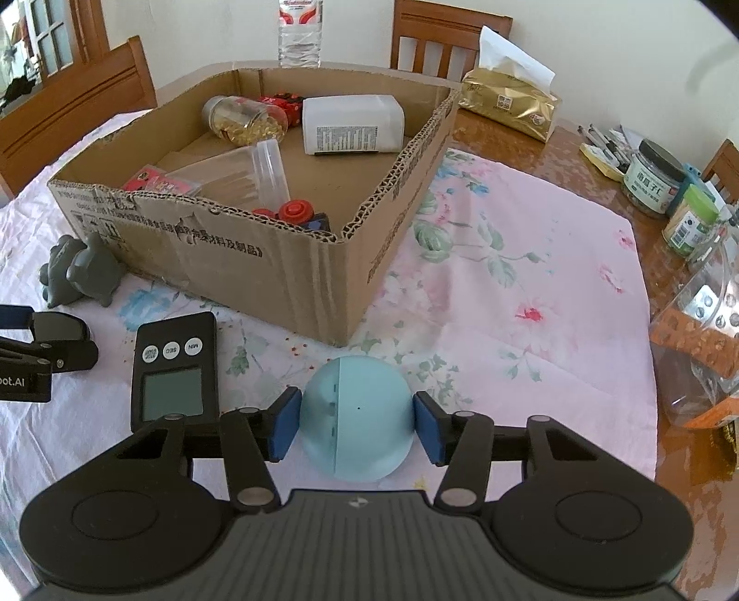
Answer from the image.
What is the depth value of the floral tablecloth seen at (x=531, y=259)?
225 mm.
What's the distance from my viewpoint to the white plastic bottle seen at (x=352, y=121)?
242 mm.
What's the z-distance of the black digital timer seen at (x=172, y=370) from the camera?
161 mm.
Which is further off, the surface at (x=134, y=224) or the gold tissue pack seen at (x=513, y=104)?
The gold tissue pack seen at (x=513, y=104).
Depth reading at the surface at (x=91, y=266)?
170 mm.
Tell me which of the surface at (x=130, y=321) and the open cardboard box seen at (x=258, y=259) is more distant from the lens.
The surface at (x=130, y=321).
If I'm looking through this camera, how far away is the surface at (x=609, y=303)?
205 mm.
